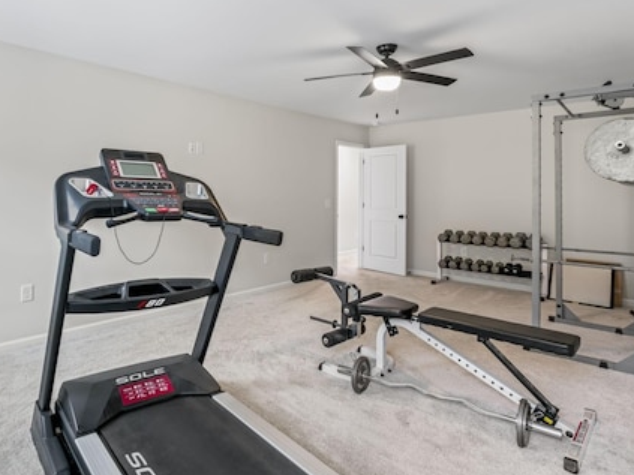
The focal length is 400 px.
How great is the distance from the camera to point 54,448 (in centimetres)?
168

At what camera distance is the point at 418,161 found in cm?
631

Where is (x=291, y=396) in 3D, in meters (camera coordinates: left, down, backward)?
(0.18, 0.95, -2.53)

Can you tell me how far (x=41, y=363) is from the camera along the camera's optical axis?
2746 mm

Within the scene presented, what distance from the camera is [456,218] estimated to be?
20.0 ft

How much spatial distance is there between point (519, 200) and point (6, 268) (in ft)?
18.8

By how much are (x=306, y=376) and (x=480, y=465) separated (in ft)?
3.65

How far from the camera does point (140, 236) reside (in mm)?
3667

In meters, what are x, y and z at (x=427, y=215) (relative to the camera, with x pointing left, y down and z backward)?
(-1.62, -0.37, -6.33)

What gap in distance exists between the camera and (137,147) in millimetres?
3588

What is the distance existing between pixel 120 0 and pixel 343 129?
4.26 m

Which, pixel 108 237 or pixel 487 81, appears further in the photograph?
pixel 487 81

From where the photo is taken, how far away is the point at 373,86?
3.21m

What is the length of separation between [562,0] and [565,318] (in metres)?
2.95

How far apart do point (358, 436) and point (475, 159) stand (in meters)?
4.67

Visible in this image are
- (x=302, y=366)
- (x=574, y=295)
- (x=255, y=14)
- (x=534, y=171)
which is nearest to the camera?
(x=255, y=14)

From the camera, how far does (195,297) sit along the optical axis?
1.97 meters

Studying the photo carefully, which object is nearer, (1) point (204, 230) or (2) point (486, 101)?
(1) point (204, 230)

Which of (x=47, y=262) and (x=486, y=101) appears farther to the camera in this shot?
(x=486, y=101)

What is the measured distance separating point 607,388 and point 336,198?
3790 mm

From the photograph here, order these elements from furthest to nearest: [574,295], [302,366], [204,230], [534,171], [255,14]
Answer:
[574,295], [204,230], [534,171], [302,366], [255,14]

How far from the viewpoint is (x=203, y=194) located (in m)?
2.14

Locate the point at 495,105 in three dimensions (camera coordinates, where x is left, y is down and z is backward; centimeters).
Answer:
(-219, -168, -525)
